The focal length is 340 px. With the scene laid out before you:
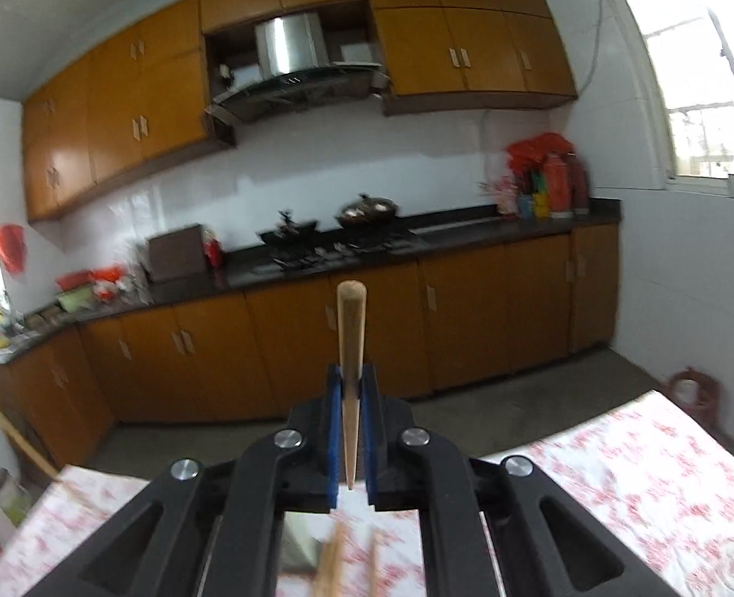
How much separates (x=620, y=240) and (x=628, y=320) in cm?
42.1

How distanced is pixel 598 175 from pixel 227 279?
6.569 feet

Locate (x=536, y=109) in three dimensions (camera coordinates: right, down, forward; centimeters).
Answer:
(107.8, -116.8, 166.0)

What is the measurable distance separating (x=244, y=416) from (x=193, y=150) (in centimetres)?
137.9

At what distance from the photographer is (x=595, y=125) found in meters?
1.295

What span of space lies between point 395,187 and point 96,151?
5.642 feet

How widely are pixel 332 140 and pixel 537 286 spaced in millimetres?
1292

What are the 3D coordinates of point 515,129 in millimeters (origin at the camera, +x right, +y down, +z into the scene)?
(913, -1007, 1695)

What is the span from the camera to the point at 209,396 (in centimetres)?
146.1

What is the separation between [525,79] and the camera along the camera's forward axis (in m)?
1.297

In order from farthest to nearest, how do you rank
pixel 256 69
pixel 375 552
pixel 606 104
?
1. pixel 256 69
2. pixel 606 104
3. pixel 375 552

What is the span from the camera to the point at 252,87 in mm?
1186

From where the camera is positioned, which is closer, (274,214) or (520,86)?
(520,86)

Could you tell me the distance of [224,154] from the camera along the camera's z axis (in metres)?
1.661

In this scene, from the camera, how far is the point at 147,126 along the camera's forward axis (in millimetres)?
1250

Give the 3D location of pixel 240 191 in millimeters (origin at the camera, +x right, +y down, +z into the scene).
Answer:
(-709, -603, 1724)

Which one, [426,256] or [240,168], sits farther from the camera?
[240,168]

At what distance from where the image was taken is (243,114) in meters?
1.420

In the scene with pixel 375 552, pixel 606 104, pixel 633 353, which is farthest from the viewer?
pixel 633 353

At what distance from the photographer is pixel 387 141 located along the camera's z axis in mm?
1697

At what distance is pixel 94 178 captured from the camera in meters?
1.292

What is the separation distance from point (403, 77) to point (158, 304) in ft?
5.039

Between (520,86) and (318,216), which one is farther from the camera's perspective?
(318,216)
